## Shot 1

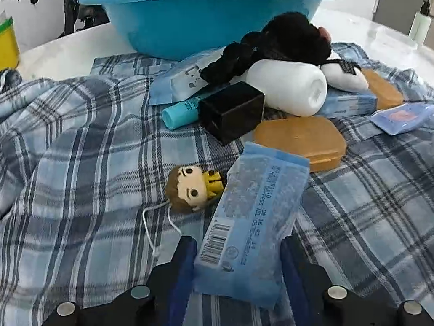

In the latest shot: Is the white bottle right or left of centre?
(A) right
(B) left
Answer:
A
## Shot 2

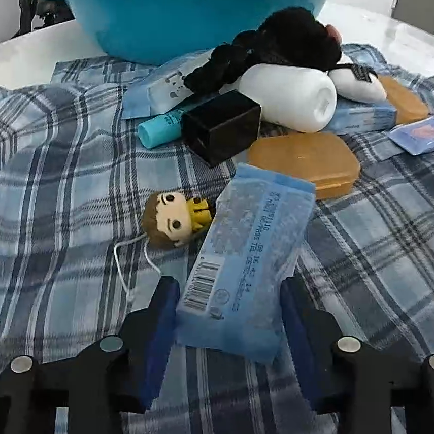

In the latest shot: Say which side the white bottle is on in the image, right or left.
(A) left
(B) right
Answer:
B
